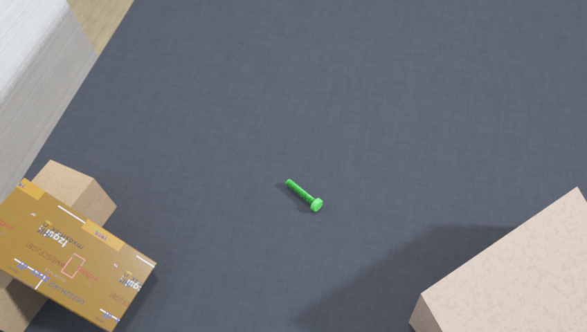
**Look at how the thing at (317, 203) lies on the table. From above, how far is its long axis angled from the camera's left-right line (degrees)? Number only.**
45

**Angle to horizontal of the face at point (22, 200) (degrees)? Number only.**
39

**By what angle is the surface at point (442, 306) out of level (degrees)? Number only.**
29

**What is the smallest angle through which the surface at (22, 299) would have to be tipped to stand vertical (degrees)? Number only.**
0

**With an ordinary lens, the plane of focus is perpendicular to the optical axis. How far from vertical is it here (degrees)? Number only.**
56

